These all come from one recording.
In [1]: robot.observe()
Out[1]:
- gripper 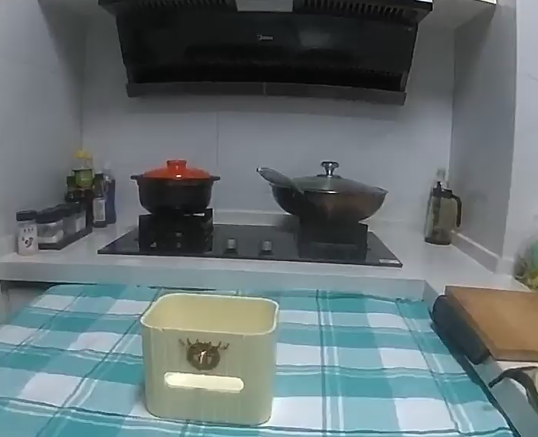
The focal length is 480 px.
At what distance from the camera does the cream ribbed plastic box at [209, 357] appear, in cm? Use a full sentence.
The cream ribbed plastic box at [209, 357] is at a depth of 52.5 centimeters.
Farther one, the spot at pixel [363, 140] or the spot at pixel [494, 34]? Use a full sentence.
Comparing the spot at pixel [363, 140] with the spot at pixel [494, 34], the object at greater depth is the spot at pixel [363, 140].
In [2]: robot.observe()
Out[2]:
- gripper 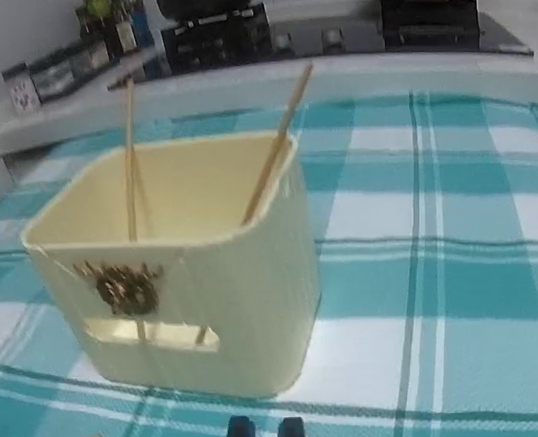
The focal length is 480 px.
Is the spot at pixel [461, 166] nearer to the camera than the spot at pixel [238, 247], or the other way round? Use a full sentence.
Of the spot at pixel [461, 166] and the spot at pixel [238, 247], the one nearer the lens is the spot at pixel [238, 247].
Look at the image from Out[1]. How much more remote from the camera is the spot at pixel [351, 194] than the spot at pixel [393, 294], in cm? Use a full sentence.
The spot at pixel [351, 194] is farther from the camera than the spot at pixel [393, 294] by 16.4 centimeters.
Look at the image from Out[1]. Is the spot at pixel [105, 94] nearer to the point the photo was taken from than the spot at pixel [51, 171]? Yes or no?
no
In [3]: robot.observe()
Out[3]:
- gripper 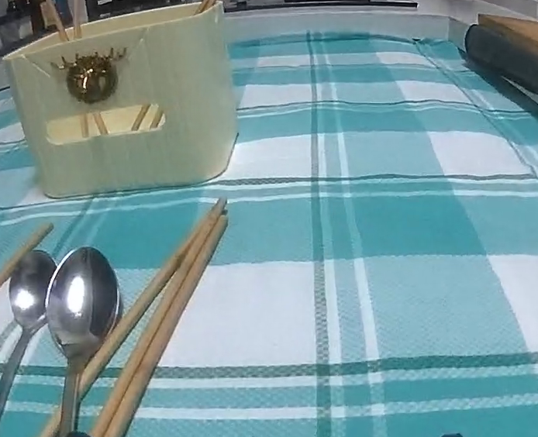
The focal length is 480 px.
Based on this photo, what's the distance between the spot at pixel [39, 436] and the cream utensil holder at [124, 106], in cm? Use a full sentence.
The spot at pixel [39, 436] and the cream utensil holder at [124, 106] are 22.7 centimeters apart.
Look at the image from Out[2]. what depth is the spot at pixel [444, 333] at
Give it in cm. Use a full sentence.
The camera is separated from the spot at pixel [444, 333] by 30.0 centimeters.
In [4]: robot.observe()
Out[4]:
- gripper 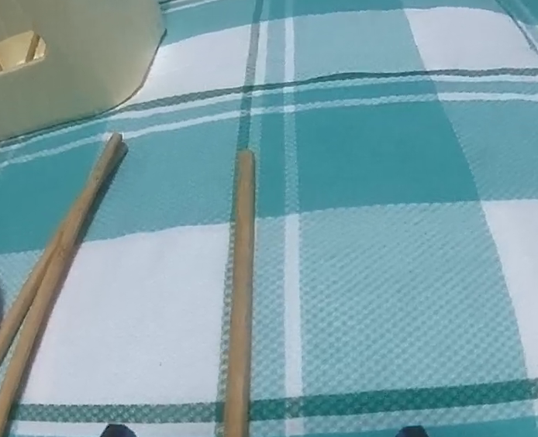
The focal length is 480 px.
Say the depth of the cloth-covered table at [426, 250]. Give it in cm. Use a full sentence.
The picture puts the cloth-covered table at [426, 250] at a depth of 16.6 centimeters.
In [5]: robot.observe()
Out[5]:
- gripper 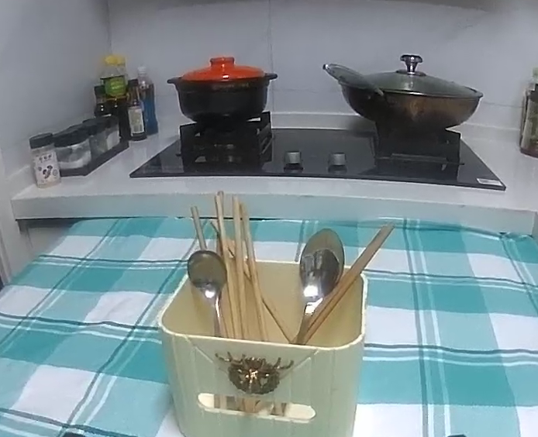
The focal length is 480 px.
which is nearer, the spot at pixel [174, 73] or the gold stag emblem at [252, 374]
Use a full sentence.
Looking at the spot at pixel [174, 73] and the gold stag emblem at [252, 374], what sits nearer the lens is the gold stag emblem at [252, 374].
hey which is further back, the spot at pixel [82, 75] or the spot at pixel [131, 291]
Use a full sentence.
Seen from the camera, of the spot at pixel [82, 75] and the spot at pixel [131, 291] the further one is the spot at pixel [82, 75].
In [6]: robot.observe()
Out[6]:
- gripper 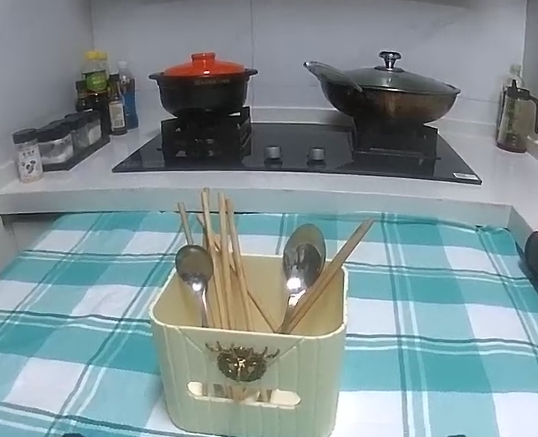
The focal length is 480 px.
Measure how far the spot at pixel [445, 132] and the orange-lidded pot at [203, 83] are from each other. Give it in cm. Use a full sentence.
The segment joining the spot at pixel [445, 132] and the orange-lidded pot at [203, 83] has a length of 70.1 centimeters.
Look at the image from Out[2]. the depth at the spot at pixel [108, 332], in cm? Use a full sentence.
Relative to the camera, the spot at pixel [108, 332] sits at a depth of 29.2 centimeters.
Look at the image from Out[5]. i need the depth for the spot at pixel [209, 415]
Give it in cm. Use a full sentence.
Measured from the camera, the spot at pixel [209, 415] is 37.1 centimeters away.
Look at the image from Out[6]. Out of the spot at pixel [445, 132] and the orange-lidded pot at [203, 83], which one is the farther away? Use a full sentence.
Between the orange-lidded pot at [203, 83] and the spot at pixel [445, 132], the one that lies farther from the camera is the spot at pixel [445, 132].
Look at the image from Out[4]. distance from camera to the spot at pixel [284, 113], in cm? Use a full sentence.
The estimated depth of the spot at pixel [284, 113] from the camera is 23.3 centimeters.
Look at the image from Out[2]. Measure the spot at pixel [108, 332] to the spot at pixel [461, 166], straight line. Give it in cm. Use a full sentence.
The real-world distance between the spot at pixel [108, 332] and the spot at pixel [461, 166] is approximately 39.1 centimeters.
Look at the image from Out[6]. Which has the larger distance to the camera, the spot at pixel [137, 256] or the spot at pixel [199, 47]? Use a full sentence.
For the spot at pixel [137, 256] versus the spot at pixel [199, 47], the deeper object is the spot at pixel [199, 47].
